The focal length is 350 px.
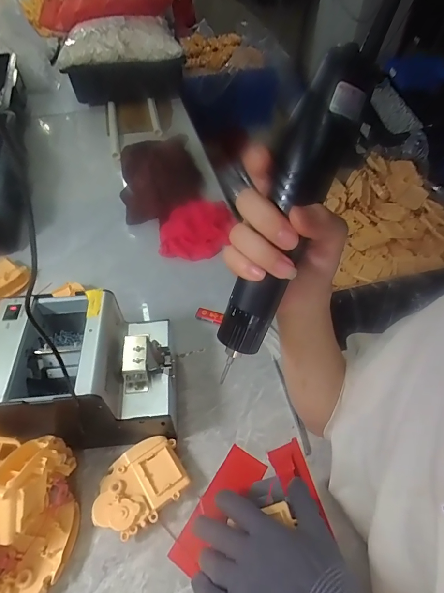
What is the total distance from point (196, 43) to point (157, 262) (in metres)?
1.24

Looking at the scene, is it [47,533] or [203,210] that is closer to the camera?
[47,533]

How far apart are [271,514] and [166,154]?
0.63m

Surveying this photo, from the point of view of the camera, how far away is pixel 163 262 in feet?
2.03

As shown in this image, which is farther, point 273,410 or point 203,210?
point 203,210

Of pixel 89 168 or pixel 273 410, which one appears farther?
pixel 89 168

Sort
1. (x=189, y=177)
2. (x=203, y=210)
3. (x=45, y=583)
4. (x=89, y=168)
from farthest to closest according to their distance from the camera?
(x=89, y=168), (x=189, y=177), (x=203, y=210), (x=45, y=583)

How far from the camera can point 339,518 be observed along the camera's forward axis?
0.38m

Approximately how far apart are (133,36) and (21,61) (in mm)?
338

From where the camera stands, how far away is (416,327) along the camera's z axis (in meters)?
0.30

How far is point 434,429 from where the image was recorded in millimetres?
289

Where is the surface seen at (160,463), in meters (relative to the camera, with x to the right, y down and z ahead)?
(-0.068, 0.183, 0.385)

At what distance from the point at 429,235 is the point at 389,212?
0.10m

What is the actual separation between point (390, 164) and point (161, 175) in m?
0.58

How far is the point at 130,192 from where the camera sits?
67.7 centimetres

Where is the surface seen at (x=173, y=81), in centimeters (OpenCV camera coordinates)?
(-13.7, -61.2, 100.4)

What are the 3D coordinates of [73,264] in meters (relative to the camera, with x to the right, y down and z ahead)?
(-0.263, -0.056, 0.623)

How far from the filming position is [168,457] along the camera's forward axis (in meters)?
0.39

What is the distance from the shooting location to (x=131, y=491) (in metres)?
0.37

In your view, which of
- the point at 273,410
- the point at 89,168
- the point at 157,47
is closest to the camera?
the point at 273,410

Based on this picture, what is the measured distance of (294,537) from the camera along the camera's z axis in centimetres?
30.0

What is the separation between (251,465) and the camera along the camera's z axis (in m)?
0.41

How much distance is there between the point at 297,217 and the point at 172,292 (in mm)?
407
